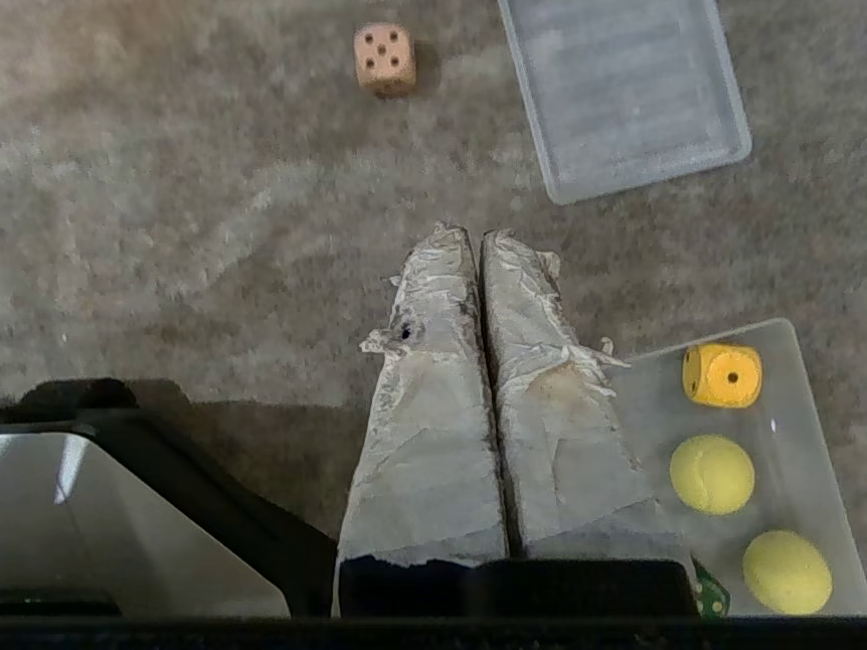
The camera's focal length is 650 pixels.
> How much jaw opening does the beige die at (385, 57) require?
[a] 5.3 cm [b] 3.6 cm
[a]
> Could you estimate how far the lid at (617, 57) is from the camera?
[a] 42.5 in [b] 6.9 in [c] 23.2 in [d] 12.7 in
[c]
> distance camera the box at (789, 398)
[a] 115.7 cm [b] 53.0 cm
[b]
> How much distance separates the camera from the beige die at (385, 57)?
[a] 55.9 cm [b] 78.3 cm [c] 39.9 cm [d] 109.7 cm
[a]
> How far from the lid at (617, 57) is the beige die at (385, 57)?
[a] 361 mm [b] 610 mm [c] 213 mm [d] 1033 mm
[c]
